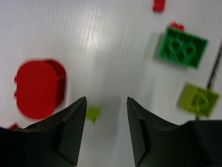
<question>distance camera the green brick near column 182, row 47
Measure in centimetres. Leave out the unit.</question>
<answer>14.2</answer>
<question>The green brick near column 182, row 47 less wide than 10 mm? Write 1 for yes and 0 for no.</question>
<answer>0</answer>
